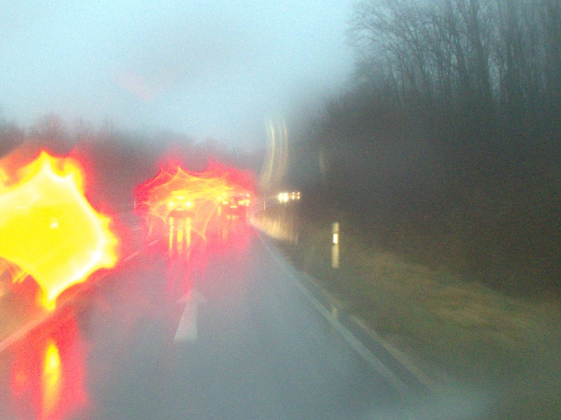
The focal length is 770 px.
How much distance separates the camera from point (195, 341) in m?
8.57

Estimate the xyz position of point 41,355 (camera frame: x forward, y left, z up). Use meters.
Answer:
(11.01, 3.48, -2.03)

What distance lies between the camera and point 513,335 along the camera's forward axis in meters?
8.26

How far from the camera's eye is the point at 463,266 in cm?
2071

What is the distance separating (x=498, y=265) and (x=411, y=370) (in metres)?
12.1

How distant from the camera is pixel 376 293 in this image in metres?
12.4

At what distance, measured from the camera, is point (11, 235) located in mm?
11025

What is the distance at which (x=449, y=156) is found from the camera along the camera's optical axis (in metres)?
26.1

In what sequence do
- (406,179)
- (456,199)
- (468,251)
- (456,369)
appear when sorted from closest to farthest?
(456,369) → (468,251) → (456,199) → (406,179)

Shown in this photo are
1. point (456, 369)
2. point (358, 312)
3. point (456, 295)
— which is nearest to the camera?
point (456, 369)

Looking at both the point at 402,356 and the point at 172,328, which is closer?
the point at 402,356

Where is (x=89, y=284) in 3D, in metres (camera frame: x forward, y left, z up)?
(12.56, 3.17, -1.18)

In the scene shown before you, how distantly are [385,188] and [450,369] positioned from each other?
1106 inches

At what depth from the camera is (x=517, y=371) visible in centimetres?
686

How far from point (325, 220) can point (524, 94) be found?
29.2 metres

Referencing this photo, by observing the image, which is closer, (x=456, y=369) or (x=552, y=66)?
(x=456, y=369)

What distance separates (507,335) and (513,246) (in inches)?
461

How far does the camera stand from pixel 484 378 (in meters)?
6.73

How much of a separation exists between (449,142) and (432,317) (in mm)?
20234

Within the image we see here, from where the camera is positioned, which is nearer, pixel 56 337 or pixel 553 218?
pixel 56 337

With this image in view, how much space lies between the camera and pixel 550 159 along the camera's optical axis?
16.8 m

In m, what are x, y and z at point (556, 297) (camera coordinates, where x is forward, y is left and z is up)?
(12.26, -4.27, -1.30)

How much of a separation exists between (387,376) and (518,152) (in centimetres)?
1467
